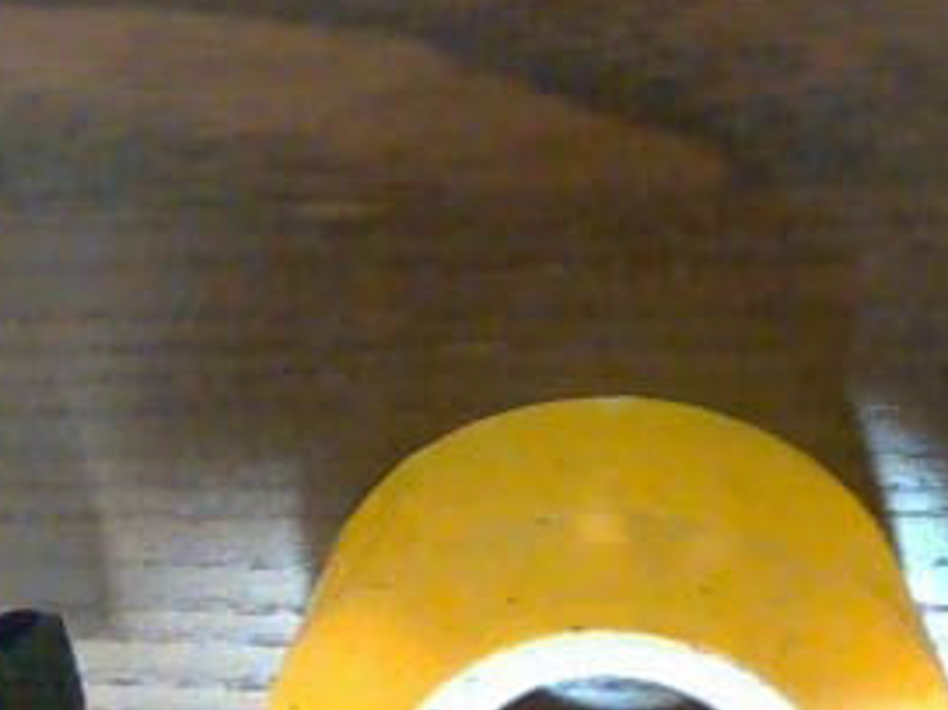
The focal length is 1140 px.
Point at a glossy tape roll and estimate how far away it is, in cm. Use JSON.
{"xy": [606, 540], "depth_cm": 8.0}
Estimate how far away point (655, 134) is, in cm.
8.8
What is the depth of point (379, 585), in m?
0.08
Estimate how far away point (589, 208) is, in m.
0.09
